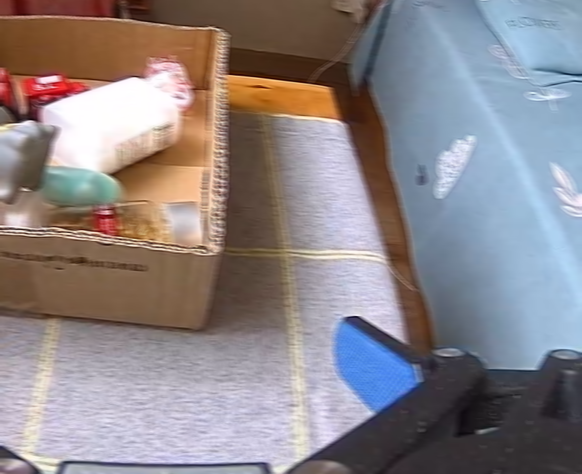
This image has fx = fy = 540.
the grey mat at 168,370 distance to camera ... 0.295 m
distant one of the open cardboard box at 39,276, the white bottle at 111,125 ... the white bottle
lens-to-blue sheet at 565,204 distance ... 0.684 m
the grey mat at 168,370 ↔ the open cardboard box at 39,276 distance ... 0.091 m
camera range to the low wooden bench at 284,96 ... 0.500 m
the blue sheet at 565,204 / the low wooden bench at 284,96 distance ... 0.446 m
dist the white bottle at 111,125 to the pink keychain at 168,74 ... 0.089 m
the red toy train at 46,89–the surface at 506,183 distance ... 0.627 m
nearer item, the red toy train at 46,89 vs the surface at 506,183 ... the red toy train at 46,89
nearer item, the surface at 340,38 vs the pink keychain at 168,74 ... the pink keychain at 168,74
